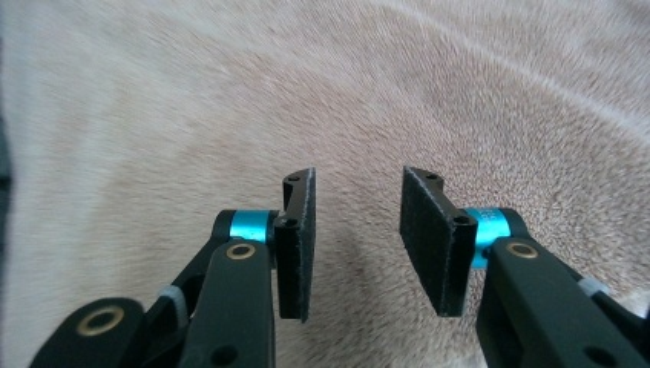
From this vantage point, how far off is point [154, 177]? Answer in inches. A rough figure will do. 6
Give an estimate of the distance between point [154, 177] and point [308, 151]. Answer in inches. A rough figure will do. 3
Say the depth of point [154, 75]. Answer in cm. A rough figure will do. 19
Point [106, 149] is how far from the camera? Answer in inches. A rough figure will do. 7
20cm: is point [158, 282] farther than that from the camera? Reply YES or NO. NO
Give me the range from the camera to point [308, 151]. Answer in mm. 161
